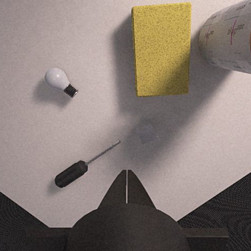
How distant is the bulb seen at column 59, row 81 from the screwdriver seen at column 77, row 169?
Roughly 125 millimetres.
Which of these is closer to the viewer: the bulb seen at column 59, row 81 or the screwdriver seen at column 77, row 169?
The bulb is closer to the camera.
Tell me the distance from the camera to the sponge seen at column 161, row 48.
The depth is 230 millimetres.
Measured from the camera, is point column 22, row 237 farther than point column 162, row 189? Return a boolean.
true
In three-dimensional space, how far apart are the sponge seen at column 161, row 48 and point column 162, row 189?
It comes to 212 millimetres.
